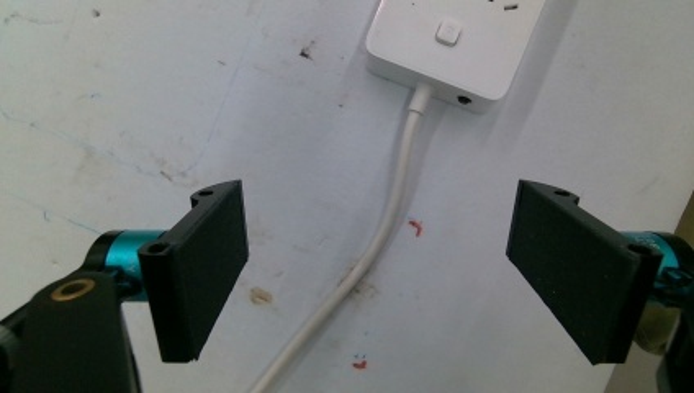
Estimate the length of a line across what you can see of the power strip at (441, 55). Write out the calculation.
Actual size ≈ 8.6 cm
Opposite edges: (369, 55), (521, 55)
Apparent size = 521 - 369 = 152 px
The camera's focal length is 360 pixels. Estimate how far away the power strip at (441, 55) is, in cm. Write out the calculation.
Depth = focal length × actual size / apparent size = 360 × 8.6 / 152 = 20.4 cm
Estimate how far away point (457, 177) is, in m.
0.229
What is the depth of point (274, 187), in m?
0.239
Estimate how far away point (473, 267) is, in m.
0.227
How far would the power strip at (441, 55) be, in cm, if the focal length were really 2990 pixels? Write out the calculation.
Depth = focal length × actual size / apparent size = 2990 × 8.6 / 152 = 169.2 cm
